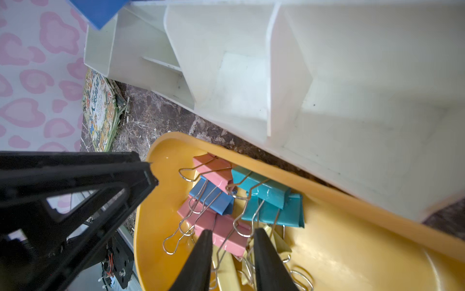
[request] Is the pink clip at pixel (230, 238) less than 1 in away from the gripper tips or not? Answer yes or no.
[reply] No.
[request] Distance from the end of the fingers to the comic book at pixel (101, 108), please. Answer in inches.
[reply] approx 17.6 in
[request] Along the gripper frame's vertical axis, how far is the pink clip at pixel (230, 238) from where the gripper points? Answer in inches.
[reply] Down 2.0 in.
